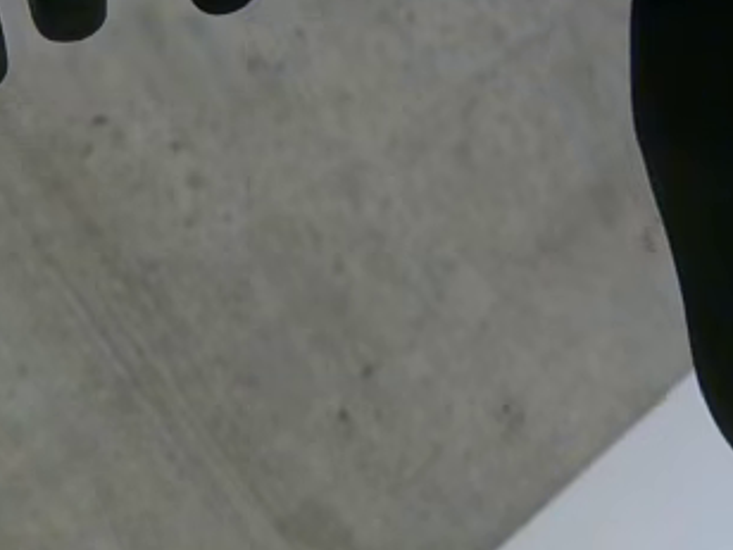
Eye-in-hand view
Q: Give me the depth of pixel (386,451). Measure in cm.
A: Around 68.7 centimetres
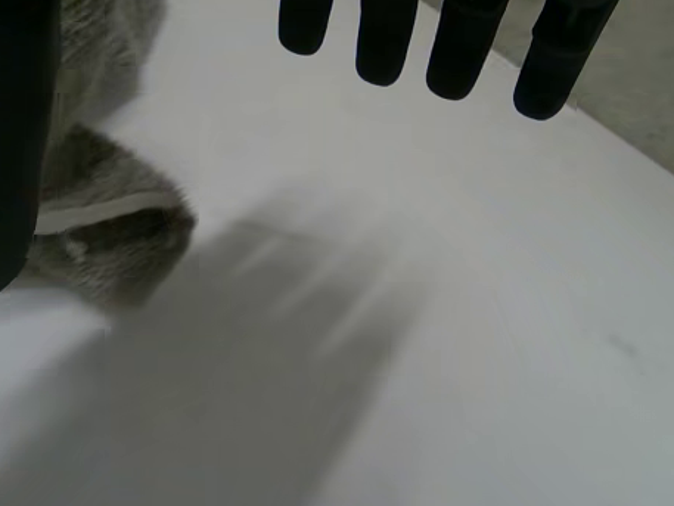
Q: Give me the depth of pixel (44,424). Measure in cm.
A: Around 16.0 centimetres
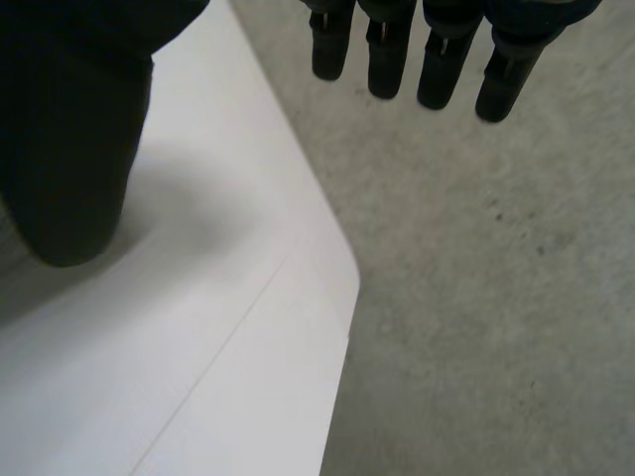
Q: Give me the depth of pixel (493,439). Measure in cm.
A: Around 65.5 centimetres
